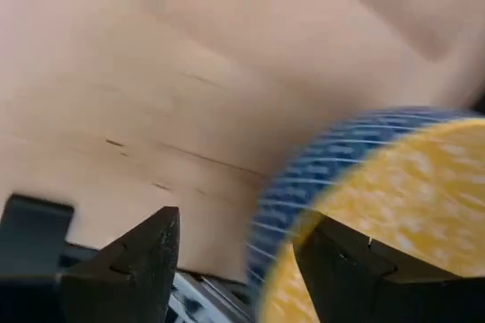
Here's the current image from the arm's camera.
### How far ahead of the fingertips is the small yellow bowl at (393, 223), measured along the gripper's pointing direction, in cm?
2.4

